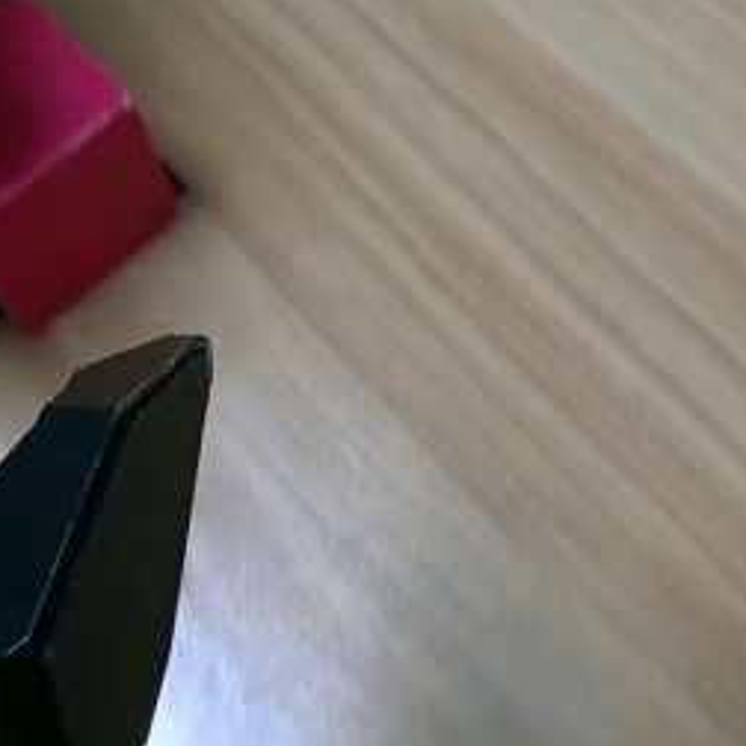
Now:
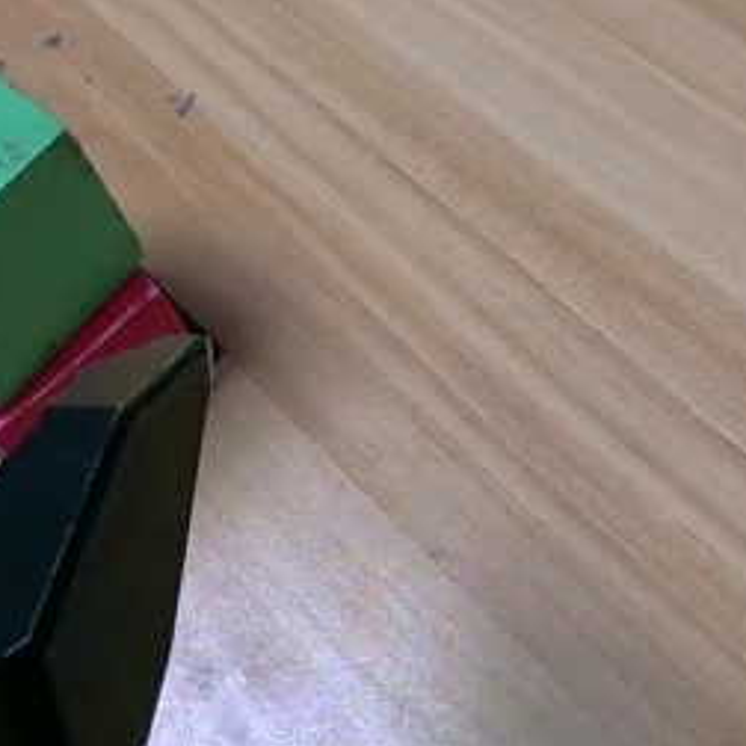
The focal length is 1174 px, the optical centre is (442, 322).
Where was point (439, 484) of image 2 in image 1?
[400, 334]
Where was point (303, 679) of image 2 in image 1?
[253, 513]
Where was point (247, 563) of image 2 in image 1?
hidden
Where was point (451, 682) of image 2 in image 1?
[400, 524]
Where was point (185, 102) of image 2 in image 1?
out of view
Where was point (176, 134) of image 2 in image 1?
out of view
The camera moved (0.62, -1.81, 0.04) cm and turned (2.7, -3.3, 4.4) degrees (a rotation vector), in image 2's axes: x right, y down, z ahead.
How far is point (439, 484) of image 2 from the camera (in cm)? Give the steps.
Match in image 1: (400, 334)
Lens distortion: small
With the camera's turn undone = (400, 334) rotated by (-2.7, 3.3, -4.4) degrees = (471, 390)
Parallax in y = 390 - 484 = -94 px
Pixels from centre = 390 - 322 = 68 px
Depth = (focal length * move down - pixels from centre * move ahead) / parallax = (1174 * (-1.81) - 68 * 0.04) / (-94) = (-2124.94 - 2.72) / (-94) = -2127.66 / (-94) = 22.6 cm
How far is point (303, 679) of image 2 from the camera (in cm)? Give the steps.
Match in image 1: (253, 513)
Lens distortion: small
With the camera's turn undone = (253, 513) rotated by (-2.7, 3.3, -4.4) degrees = (338, 580)
Parallax in y = 580 - 679 = -99 px
Pixels from centre = 580 - 322 = 258 px
Depth = (focal length * move down - pixels from centre * move ahead) / parallax = (1174 * (-1.81) - 258 * 0.04) / (-99) = (-2124.94 - 10.32) / (-99) = -2135.26 / (-99) = 21.6 cm
